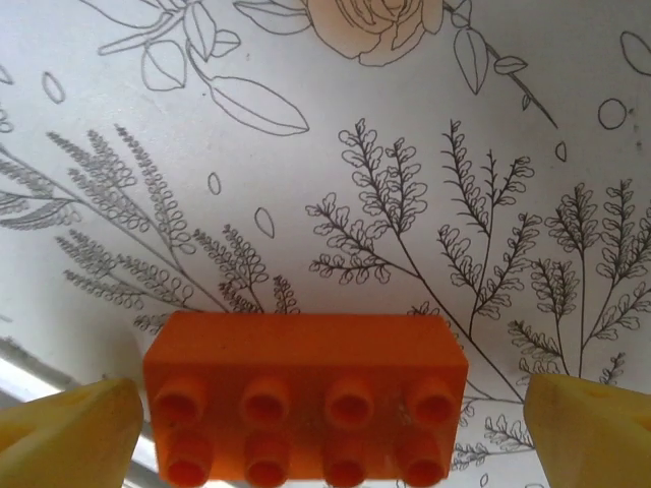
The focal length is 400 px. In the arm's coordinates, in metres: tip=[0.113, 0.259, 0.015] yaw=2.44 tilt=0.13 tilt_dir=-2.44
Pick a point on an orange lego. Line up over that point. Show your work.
Orange lego: at (305, 397)
Where the gripper would land: (333, 394)
Error right in the image ≈ -0.006 m
Error up in the image ≈ 0.008 m
Image right, in the arm's axes = (cos(yaw), sin(yaw)) = (cos(2.44), sin(2.44)) = (-0.764, 0.645)
Image up, in the arm's axes = (-sin(yaw), cos(yaw)) = (-0.645, -0.764)
Move = error right * image right + error up * image up = -0.006 * (-0.764, 0.645) + 0.008 * (-0.645, -0.764) = (-0.001, -0.010) m
Target = tip + move = (0.113, 0.259) + (-0.001, -0.010) = (0.112, 0.249) m
Distance to move = sqrt((-0.001)^2 + (-0.010)^2) = 0.010 m
Lined up before the move (within 0.02 m)? 0.010 < 0.02, so yes
